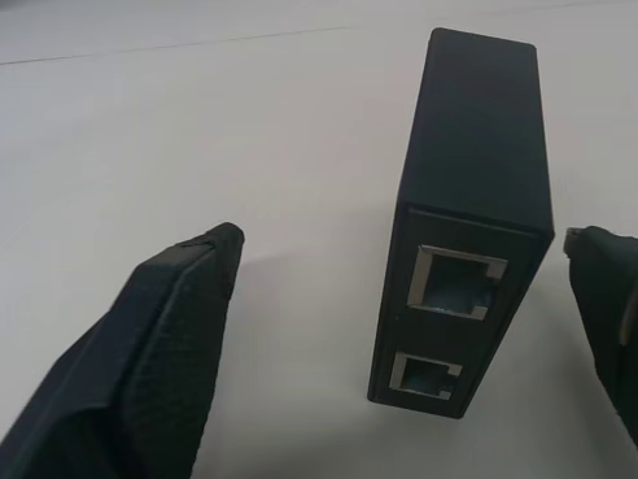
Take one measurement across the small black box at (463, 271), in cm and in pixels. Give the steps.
Actual size ≈ 7.4 cm
Edge pixels: (436, 414), (509, 40)
Size in the image = √((509 − 436)² + (414 − 40)²) = 381 px
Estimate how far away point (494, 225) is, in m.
0.071
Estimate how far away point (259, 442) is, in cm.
9.4
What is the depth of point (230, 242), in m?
0.098
